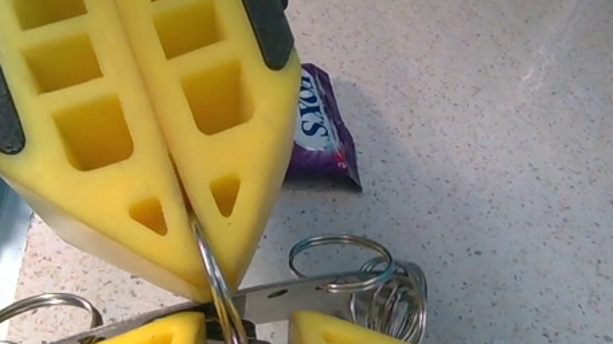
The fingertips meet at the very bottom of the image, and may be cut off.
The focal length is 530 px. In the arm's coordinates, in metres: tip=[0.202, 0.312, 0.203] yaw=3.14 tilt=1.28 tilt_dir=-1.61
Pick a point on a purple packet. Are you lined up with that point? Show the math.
Purple packet: at (324, 149)
Going straight down, the gripper lands at: (246, 337)
Gap right in the picture ≈ 0.079 m
Gap up in the picture ≈ 0.226 m
Picture right, in the arm's axes = (cos(yaw), sin(yaw)) = (cos(3.14), sin(3.14)) = (-1.000, 0.002)
Picture up, in the arm's axes = (-sin(yaw), cos(yaw)) = (-0.002, -1.000)
Move = gap right × picture right + gap up × picture up = 0.079 × (-1.000, 0.002) + 0.226 × (-0.002, -1.000) = (-0.079, -0.226) m
New position = tip + move = (0.202, 0.312) + (-0.079, -0.226) = (0.123, 0.086) m
Distance to move = √((-0.079)² + (-0.226)²) = 0.239 m
Lined up (within 0.02 m)? 0.239 ≥ 0.02, so no
